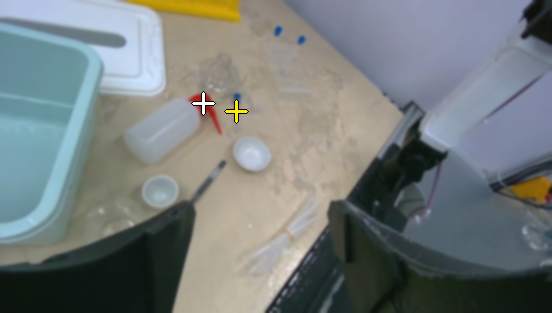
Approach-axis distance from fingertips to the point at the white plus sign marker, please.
~11.6 in.
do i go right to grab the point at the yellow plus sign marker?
Nope.
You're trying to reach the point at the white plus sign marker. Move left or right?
Left.
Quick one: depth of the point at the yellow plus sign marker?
~20.8 in.
